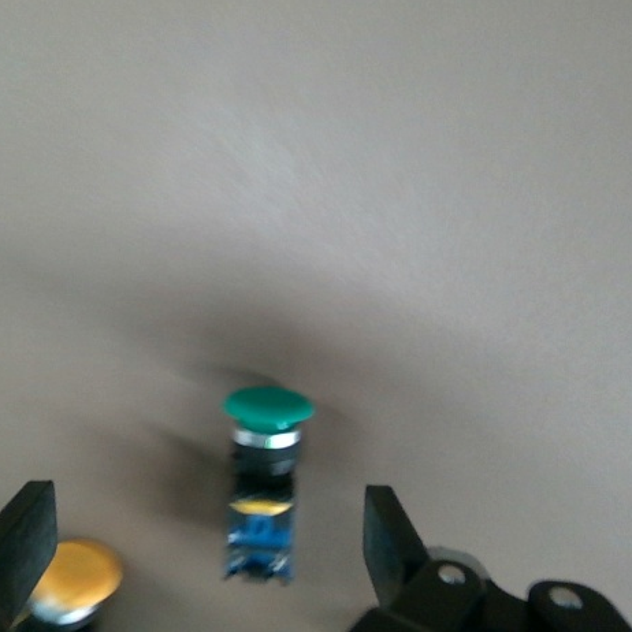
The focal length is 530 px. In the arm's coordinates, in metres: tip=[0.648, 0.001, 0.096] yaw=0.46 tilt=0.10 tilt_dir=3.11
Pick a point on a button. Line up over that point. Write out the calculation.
Button: at (268, 411)
Where the gripper would land: (236, 432)
Gap right in the image ≈ 0.014 m
Gap up in the image ≈ 0.010 m
Image right, in the arm's axes = (cos(yaw), sin(yaw)) = (cos(0.46), sin(0.46)) = (0.896, 0.444)
Image up, in the arm's axes = (-sin(yaw), cos(yaw)) = (-0.444, 0.896)
Move = gap right × image right + gap up × image up = 0.014 × (0.896, 0.444) + 0.010 × (-0.444, 0.896) = (0.008, 0.015) m
Target = tip + move = (0.648, 0.001) + (0.008, 0.015) = (0.656, 0.016) m
Length of the move = √(0.008² + 0.015²) = 0.017 m
Lined up already (within 0.02 m)? 0.017 < 0.02, so yes
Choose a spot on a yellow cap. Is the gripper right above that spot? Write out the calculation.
Yellow cap: at (75, 577)
Where the gripper would land: (236, 432)
Gap right in the image ≈ -0.076 m
Gap up in the image ≈ -0.070 m
Image right, in the arm's axes = (cos(yaw), sin(yaw)) = (cos(0.46), sin(0.46)) = (0.896, 0.444)
Image up, in the arm's axes = (-sin(yaw), cos(yaw)) = (-0.444, 0.896)
Move = gap right × image right + gap up × image up = -0.076 × (0.896, 0.444) + (-0.070) × (-0.444, 0.896) = (-0.037, -0.096) m
Target = tip + move = (0.648, 0.001) + (-0.037, -0.096) = (0.611, -0.095) m
Length of the move = √((-0.037)² + (-0.096)²) = 0.103 m
Lined up (within 0.02 m)? 0.103 ≥ 0.02, so no
